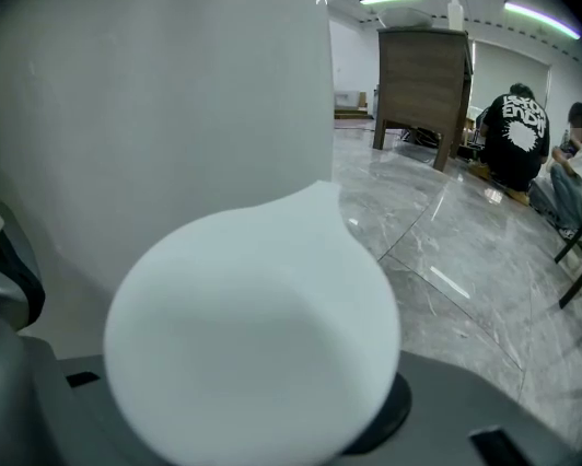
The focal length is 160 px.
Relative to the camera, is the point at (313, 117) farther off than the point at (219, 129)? Yes
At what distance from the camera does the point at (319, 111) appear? 22.9 centimetres
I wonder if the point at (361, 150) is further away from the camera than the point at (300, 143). Yes
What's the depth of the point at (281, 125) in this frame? 20.0 centimetres
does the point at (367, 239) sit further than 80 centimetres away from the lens No
